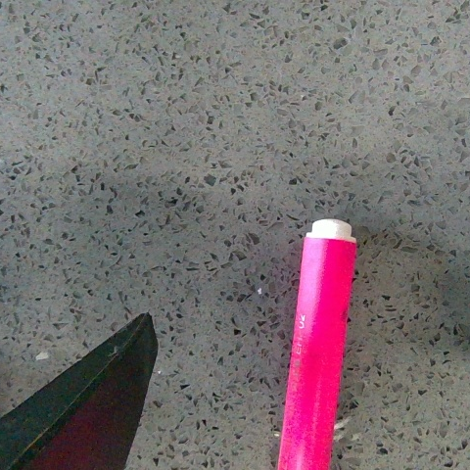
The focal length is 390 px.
> For pointing straight at the pink pen located at x=328, y=259, is the needed shift up or down in the camera frame?
up
